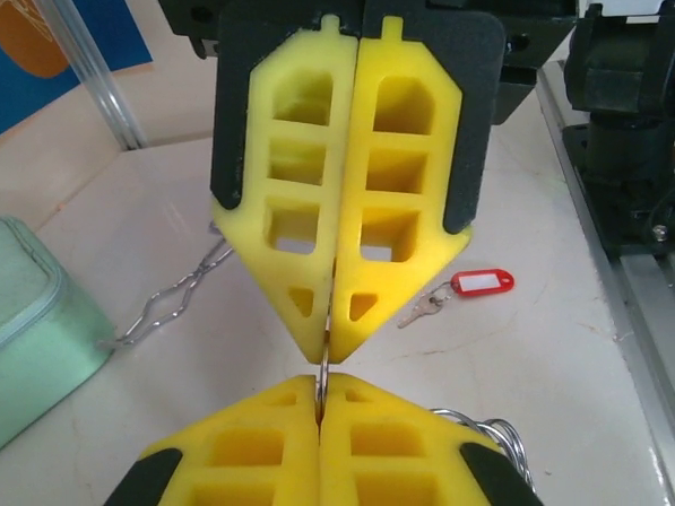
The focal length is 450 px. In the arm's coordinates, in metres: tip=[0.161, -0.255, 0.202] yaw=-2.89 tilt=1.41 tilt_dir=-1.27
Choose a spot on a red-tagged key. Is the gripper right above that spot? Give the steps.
Red-tagged key: pixel (490, 280)
Spot straight below the gripper: (321, 399)
Error right in the picture: about 0.087 m
Error up in the picture: about 0.206 m
Picture right, in the arm's axes = (cos(yaw), sin(yaw)) = (cos(-2.89), sin(-2.89)) = (-0.969, -0.249)
Picture up, in the arm's axes = (-sin(yaw), cos(yaw)) = (0.249, -0.969)
Move = error right * picture right + error up * picture up = 0.087 * (-0.969, -0.249) + 0.206 * (0.249, -0.969) = (-0.033, -0.221) m
Goal = tip + move = (0.161, -0.255) + (-0.033, -0.221) = (0.128, -0.476) m
Distance to move = sqrt((-0.033)^2 + (-0.221)^2) = 0.223 m
Lined up (within 0.02 m)? 0.223 >= 0.02, so no
